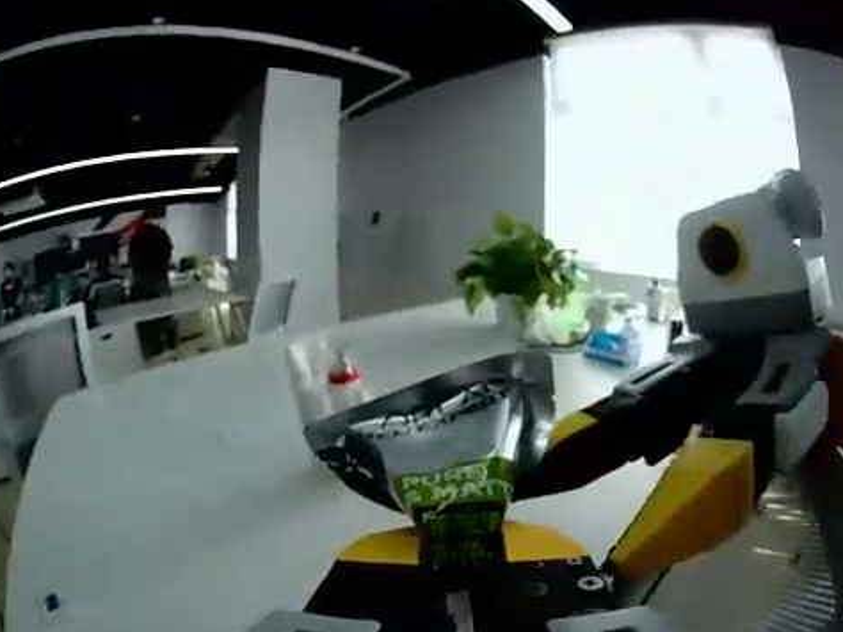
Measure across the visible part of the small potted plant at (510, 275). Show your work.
Real size ≈ 32.4 cm
Opposite edges: (471, 248), (556, 307)
Apparent size = √((556 - 471)² + (307 - 248)²) = 103 px
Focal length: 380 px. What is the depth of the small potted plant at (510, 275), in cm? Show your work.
Depth = focal length × real size / apparent size = 380 × 32.4 / 103 = 119.5 cm
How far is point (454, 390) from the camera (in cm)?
14.3
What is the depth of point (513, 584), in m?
0.069
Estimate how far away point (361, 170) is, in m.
3.515
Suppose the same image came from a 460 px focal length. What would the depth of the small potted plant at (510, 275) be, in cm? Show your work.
Depth = focal length × real size / apparent size = 460 × 32.4 / 103 = 144.7 cm
